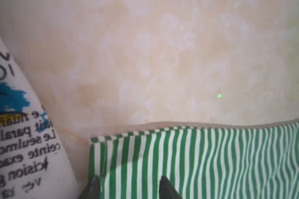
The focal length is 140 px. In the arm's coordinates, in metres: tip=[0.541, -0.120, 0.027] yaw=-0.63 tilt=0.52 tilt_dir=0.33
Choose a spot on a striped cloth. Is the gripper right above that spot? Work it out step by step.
Striped cloth: at (212, 174)
Going straight down, the gripper lands at: (122, 173)
Error right in the picture ≈ 0.099 m
Error up in the picture ≈ -0.018 m
Picture right, in the arm's axes = (cos(yaw), sin(yaw)) = (cos(-0.63), sin(-0.63)) = (0.808, -0.589)
Picture up, in the arm's axes = (-sin(yaw), cos(yaw)) = (0.589, 0.808)
Move = error right × picture right + error up × picture up = 0.099 × (0.808, -0.589) + (-0.018) × (0.589, 0.808) = (0.069, -0.073) m
Goal = tip + move = (0.541, -0.120) + (0.069, -0.073) = (0.610, -0.193) m
Length of the move = √(0.069² + (-0.073)²) = 0.100 m
Lined up (within 0.02 m)? 0.100 ≥ 0.02, so no
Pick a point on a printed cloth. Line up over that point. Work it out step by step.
Printed cloth: at (23, 153)
Going straight down, the gripper lands at: (122, 173)
Error right in the picture ≈ -0.061 m
Error up in the picture ≈ 0.027 m
Picture right, in the arm's axes = (cos(yaw), sin(yaw)) = (cos(-0.63), sin(-0.63)) = (0.808, -0.589)
Picture up, in the arm's axes = (-sin(yaw), cos(yaw)) = (0.589, 0.808)
Move = error right × picture right + error up × picture up = -0.061 × (0.808, -0.589) + 0.027 × (0.589, 0.808) = (-0.033, 0.058) m
Goal = tip + move = (0.541, -0.120) + (-0.033, 0.058) = (0.508, -0.062) m
Length of the move = √((-0.033)² + 0.058²) = 0.067 m
Lined up before the move (within 0.02 m)? 0.067 ≥ 0.02, so no
